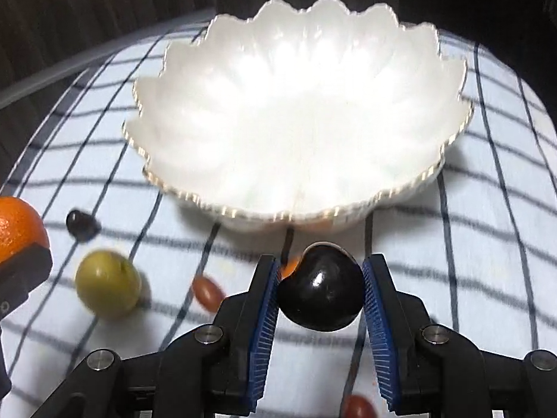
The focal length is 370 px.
- the dark plum - width: 0.026 m
- farther item, the green fruit at (108,281) vs the small table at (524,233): the small table
- direct distance the small table–the dark plum at (320,287): 0.206 m
- nearest to cam (the red fruit at (362,416)|the dark plum): the dark plum
